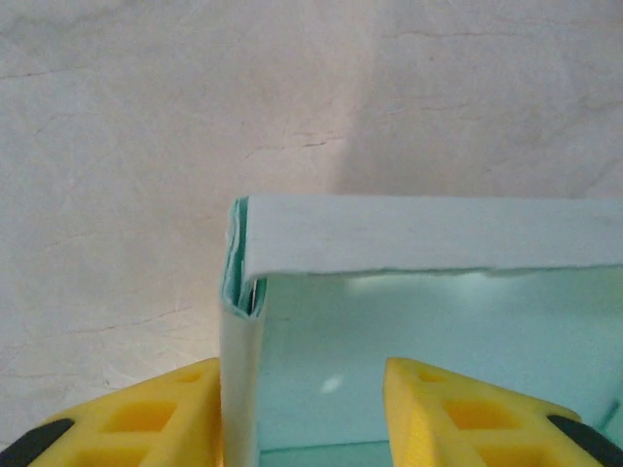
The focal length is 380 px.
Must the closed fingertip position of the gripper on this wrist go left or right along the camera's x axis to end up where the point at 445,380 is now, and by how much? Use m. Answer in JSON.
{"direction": "right", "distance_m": 0.027}

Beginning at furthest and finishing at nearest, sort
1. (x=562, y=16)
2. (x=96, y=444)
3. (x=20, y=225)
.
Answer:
(x=562, y=16)
(x=20, y=225)
(x=96, y=444)

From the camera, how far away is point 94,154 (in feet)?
0.437

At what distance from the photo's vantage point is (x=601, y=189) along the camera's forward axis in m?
0.185

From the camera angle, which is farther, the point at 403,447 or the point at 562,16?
the point at 562,16

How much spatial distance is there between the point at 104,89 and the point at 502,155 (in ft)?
0.541

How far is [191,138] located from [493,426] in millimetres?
126

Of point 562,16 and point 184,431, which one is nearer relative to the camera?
point 184,431

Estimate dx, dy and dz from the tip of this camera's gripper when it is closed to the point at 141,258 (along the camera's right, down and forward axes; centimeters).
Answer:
(-6.0, -2.7, 4.5)

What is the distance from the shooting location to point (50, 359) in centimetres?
13.2

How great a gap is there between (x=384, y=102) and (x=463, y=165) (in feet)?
0.149

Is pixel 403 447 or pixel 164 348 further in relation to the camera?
pixel 164 348

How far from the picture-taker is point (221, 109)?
0.468ft

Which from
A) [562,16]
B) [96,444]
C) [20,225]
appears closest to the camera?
[96,444]

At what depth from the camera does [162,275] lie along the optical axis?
14.0 cm

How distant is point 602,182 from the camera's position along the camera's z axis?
0.185 metres

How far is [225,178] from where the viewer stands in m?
0.144

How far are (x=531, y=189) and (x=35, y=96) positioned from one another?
0.203 meters

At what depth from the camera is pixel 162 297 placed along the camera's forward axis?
0.140 metres

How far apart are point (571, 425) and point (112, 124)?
0.151 metres

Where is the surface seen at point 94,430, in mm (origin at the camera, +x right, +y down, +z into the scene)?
(-34, 31, 61)

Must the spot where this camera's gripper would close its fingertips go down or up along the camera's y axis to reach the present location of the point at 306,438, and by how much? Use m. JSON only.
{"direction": "down", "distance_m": 0.043}

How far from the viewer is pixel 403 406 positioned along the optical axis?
77 millimetres

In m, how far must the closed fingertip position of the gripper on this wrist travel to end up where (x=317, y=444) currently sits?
0.072

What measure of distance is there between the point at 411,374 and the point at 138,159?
0.377ft

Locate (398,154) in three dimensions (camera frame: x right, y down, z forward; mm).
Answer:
(39, -34, 160)

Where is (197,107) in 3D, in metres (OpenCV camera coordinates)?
(-0.040, -0.047, 0.141)
